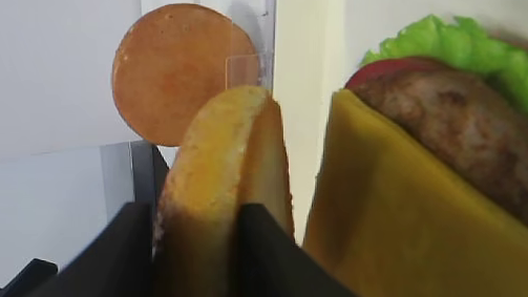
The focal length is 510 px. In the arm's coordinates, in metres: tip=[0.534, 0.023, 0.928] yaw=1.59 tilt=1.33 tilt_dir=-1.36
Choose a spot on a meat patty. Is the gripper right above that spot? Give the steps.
Meat patty: at (461, 124)
Going straight down, the gripper lands at: (429, 190)
Error right in the picture ≈ -0.003 m
Error up in the picture ≈ 0.018 m
Picture right, in the arm's axes = (cos(yaw), sin(yaw)) = (cos(1.59), sin(1.59)) = (-0.019, 1.000)
Picture up, in the arm's axes = (-sin(yaw), cos(yaw)) = (-1.000, -0.019)
Move = error right × picture right + error up × picture up = -0.003 × (-0.019, 1.000) + 0.018 × (-1.000, -0.019) = (-0.018, -0.003) m
Goal = tip + move = (0.534, 0.023) + (-0.018, -0.003) = (0.516, 0.020) m
Length of the move = √((-0.018)² + (-0.003)²) = 0.018 m
Lined up (within 0.02 m)? 0.018 < 0.02, so yes
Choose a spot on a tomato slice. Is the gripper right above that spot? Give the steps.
Tomato slice: at (387, 69)
Going straight down, the gripper lands at: (429, 190)
Error right in the picture ≈ -0.040 m
Error up in the picture ≈ 0.015 m
Picture right, in the arm's axes = (cos(yaw), sin(yaw)) = (cos(1.59), sin(1.59)) = (-0.019, 1.000)
Picture up, in the arm's axes = (-sin(yaw), cos(yaw)) = (-1.000, -0.019)
Move = error right × picture right + error up × picture up = -0.040 × (-0.019, 1.000) + 0.015 × (-1.000, -0.019) = (-0.014, -0.040) m
Goal = tip + move = (0.534, 0.023) + (-0.014, -0.040) = (0.520, -0.017) m
Length of the move = √((-0.014)² + (-0.040)²) = 0.042 m
Lined up (within 0.02 m)? 0.042 ≥ 0.02, so no
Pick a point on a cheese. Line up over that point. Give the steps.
Cheese: at (398, 224)
Going straight down, the gripper lands at: (429, 190)
Error right in the picture ≈ -0.005 m
Error up in the picture ≈ -0.017 m
Picture right, in the arm's axes = (cos(yaw), sin(yaw)) = (cos(1.59), sin(1.59)) = (-0.019, 1.000)
Picture up, in the arm's axes = (-sin(yaw), cos(yaw)) = (-1.000, -0.019)
Move = error right × picture right + error up × picture up = -0.005 × (-0.019, 1.000) + (-0.017) × (-1.000, -0.019) = (0.017, -0.005) m
Goal = tip + move = (0.534, 0.023) + (0.017, -0.005) = (0.551, 0.018) m
Length of the move = √(0.017² + (-0.005)²) = 0.018 m
Already lined up (within 0.02 m)? 0.018 < 0.02, so yes
